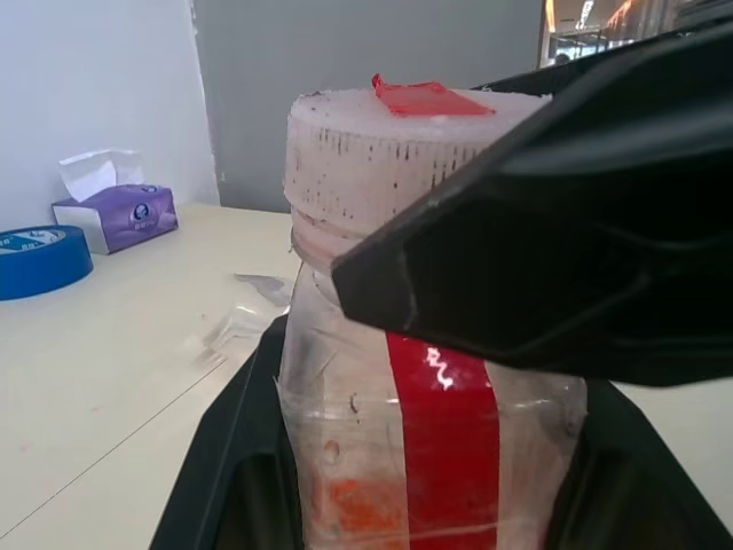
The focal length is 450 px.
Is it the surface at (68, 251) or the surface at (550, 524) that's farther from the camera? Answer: The surface at (68, 251), by depth.
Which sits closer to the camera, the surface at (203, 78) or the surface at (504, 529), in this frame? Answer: The surface at (504, 529), I think.
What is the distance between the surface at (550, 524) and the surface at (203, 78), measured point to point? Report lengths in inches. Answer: Approximately 34.1 in.
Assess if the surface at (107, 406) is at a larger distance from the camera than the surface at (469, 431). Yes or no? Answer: yes
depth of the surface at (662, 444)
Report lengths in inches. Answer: Estimated at 2.4 in.
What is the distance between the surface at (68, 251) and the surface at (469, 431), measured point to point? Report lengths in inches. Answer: Straight line: 21.6 in.
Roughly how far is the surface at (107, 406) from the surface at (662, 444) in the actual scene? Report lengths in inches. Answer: 12.7 in or so.
